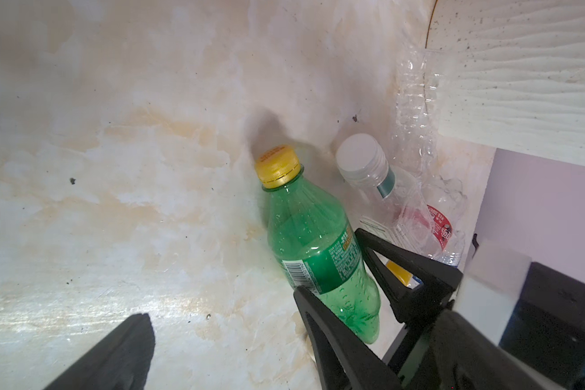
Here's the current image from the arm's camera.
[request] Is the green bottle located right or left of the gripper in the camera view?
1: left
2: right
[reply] 2: right
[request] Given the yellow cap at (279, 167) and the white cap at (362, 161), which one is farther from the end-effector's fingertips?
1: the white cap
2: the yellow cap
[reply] 1: the white cap
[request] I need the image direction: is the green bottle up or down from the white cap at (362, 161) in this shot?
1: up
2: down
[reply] 2: down
